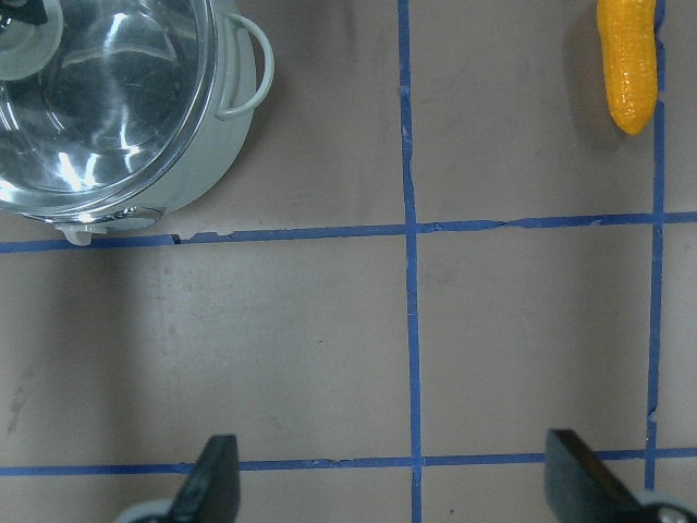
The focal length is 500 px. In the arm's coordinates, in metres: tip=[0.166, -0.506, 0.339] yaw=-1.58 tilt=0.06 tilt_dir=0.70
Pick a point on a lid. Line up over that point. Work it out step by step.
Lid: at (105, 82)
Going straight down, the gripper lands at: (377, 303)
Offset right in the picture ≈ -0.225 m
Offset up in the picture ≈ 0.197 m
Picture right, in the arm's axes = (cos(yaw), sin(yaw)) = (cos(-1.58), sin(-1.58)) = (-0.009, -1.000)
Picture up, in the arm's axes = (-sin(yaw), cos(yaw)) = (1.000, -0.009)
Move = offset right × picture right + offset up × picture up = -0.225 × (-0.009, -1.000) + 0.197 × (1.000, -0.009) = (0.199, 0.223) m
Goal = tip + move = (0.166, -0.506) + (0.199, 0.223) = (0.365, -0.283) m
Distance to move = √(0.199² + 0.223²) = 0.299 m
Lined up to begin with (within 0.02 m)? 0.299 ≥ 0.02, so no
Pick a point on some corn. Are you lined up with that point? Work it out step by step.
Corn: at (625, 21)
Going straight down, the gripper lands at: (377, 303)
Offset right in the picture ≈ 0.215 m
Offset up in the picture ≈ 0.247 m
Picture right, in the arm's axes = (cos(yaw), sin(yaw)) = (cos(-1.58), sin(-1.58)) = (-0.009, -1.000)
Picture up, in the arm's axes = (-sin(yaw), cos(yaw)) = (1.000, -0.009)
Move = offset right × picture right + offset up × picture up = 0.215 × (-0.009, -1.000) + 0.247 × (1.000, -0.009) = (0.245, -0.217) m
Goal = tip + move = (0.166, -0.506) + (0.245, -0.217) = (0.411, -0.723) m
Distance to move = √(0.245² + (-0.217)²) = 0.327 m
Lined up (within 0.02 m)? 0.327 ≥ 0.02, so no
